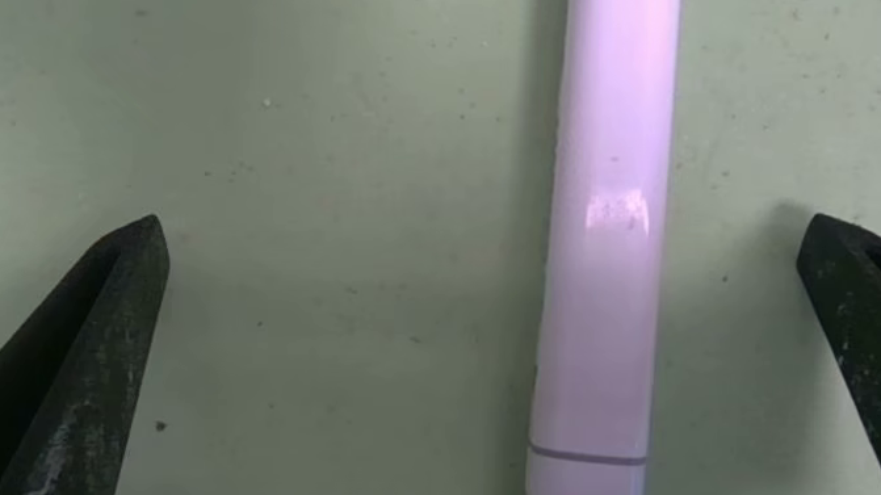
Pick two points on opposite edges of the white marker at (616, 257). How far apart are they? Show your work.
True size ≈ 1.4 cm
Endpoints: (549, 252), (660, 261)
Apparent size = √((660 − 549)² + (261 − 252)²) = 111 px
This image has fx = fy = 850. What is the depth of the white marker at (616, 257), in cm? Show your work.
Depth = focal length × true size ÷ apparent size = 850 × 1.4 ÷ 111 = 10.7 cm
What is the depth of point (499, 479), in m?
0.12
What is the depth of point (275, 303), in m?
0.12
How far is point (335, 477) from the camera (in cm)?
11.7
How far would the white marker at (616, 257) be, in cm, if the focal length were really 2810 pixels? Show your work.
Depth = focal length × true size ÷ apparent size = 2810 × 1.4 ÷ 111 = 35.4 cm
